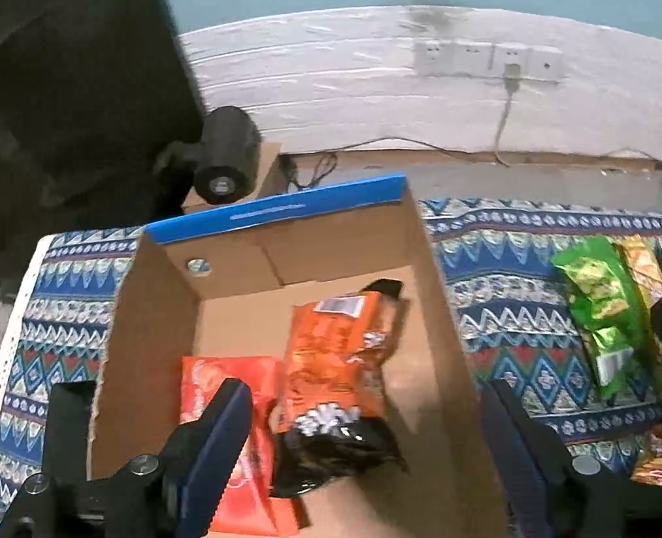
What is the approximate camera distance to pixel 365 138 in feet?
3.161

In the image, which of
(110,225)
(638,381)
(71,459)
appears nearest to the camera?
(638,381)

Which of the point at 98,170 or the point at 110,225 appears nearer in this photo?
the point at 98,170

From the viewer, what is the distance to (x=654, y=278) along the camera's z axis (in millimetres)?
295

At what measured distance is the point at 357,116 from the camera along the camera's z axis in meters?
0.911

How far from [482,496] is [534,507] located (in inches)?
6.10

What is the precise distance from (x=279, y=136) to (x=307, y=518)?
0.894m

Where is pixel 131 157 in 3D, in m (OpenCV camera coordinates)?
(-0.375, -0.206, 0.662)

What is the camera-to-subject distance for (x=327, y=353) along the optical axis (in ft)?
0.864

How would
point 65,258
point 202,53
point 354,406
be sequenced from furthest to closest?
point 202,53, point 65,258, point 354,406

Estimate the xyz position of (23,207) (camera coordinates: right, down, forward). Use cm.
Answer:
(-47.7, -9.7, 48.0)

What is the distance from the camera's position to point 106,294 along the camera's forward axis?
40.9 cm

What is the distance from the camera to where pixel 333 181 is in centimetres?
99.1

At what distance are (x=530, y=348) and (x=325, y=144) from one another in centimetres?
81.0

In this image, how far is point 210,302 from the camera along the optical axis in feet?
1.295

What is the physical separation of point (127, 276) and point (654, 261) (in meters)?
0.481

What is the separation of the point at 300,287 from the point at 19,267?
60.9 cm

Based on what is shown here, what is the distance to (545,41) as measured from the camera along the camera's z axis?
0.672m

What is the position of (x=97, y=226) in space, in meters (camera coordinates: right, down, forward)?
(-0.401, -0.074, 0.602)

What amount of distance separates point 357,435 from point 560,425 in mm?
170

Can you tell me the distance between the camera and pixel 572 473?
63 millimetres

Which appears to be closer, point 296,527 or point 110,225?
point 296,527

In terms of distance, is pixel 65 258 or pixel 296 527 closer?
pixel 296 527
